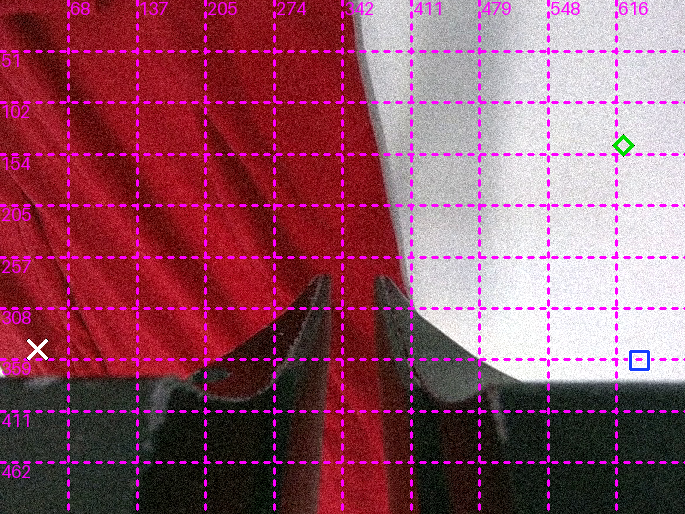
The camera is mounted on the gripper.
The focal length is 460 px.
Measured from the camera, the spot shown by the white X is 259 mm away.
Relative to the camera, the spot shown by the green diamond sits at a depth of 140 mm.
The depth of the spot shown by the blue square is 163 mm.
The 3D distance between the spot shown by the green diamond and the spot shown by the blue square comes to 79 mm.
